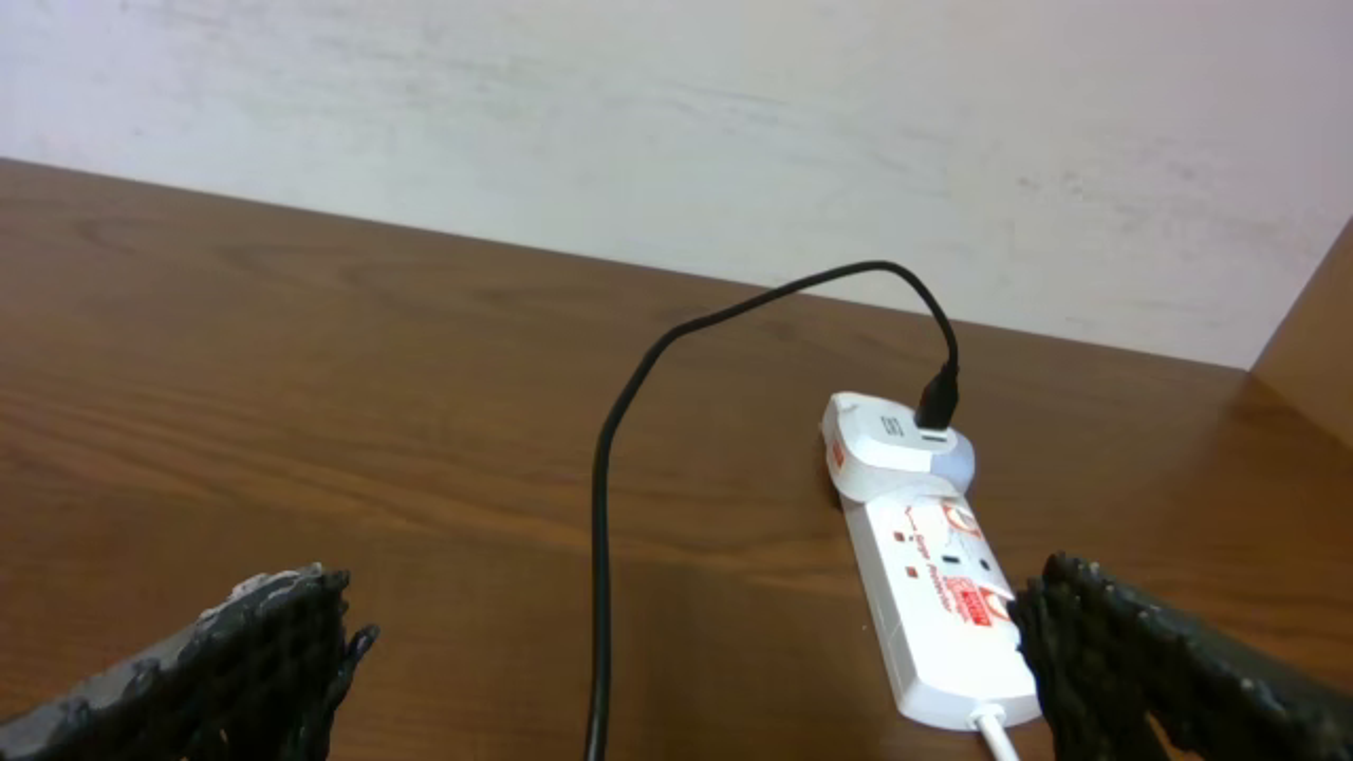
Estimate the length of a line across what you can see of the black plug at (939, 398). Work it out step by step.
Real size: about 3.5 cm
Endpoints: (928, 428), (952, 365)
Size in pixels = sqrt((952 - 928)^2 + (428 - 365)^2) = 67 px
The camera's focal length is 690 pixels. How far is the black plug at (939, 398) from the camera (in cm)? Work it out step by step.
Distance from the camera = focal length * real size / size in pixels = 690 * 3.5 / 67 = 36.0 cm
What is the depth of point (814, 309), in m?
0.597
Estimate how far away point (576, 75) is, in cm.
54.2
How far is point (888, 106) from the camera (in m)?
0.546
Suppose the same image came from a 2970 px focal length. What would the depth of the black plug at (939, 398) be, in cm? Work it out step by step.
Distance from the camera = focal length * real size / size in pixels = 2970 * 3.5 / 67 = 155.1 cm
